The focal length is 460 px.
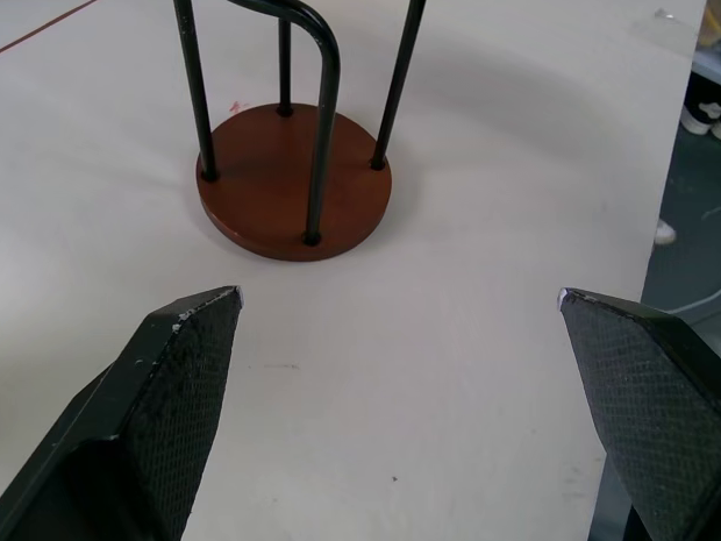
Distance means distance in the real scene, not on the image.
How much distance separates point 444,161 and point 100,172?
0.615 feet

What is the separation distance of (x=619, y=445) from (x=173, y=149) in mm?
241

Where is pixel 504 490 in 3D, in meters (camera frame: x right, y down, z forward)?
(0.059, 0.090, 0.187)

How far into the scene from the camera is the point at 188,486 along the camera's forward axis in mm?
73

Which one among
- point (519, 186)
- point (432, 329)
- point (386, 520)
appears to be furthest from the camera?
point (519, 186)

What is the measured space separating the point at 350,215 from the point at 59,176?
5.79 inches

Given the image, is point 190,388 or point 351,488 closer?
point 190,388

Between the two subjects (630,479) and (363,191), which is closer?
(630,479)

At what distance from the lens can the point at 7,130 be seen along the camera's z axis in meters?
0.23

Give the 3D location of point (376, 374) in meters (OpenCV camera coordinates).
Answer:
(0.007, 0.045, 0.202)

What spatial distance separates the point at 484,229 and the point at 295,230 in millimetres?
103

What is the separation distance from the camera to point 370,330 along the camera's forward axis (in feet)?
0.69

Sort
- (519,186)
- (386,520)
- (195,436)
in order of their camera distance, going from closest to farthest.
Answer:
(195,436)
(386,520)
(519,186)

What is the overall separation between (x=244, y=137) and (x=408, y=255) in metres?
0.11

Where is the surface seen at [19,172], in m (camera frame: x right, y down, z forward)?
(-0.169, -0.049, 0.224)

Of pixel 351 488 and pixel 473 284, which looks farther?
pixel 473 284

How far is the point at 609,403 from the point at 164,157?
9.22 inches

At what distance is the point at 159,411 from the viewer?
2.53 inches

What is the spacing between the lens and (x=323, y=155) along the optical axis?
0.569ft

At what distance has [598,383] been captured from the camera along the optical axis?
87mm

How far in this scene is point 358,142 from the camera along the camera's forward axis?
0.26 m

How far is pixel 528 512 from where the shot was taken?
0.18 m

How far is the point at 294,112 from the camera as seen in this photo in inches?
10.19
